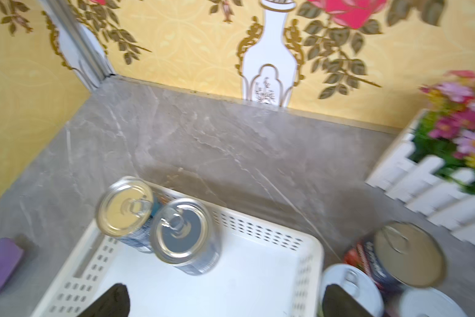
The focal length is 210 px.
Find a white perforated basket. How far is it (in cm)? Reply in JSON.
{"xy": [239, 311], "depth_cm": 32.2}
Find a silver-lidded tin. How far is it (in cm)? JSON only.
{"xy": [184, 241], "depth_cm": 27.2}
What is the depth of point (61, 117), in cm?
60.8
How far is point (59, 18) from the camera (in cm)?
52.5
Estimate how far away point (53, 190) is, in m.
0.462
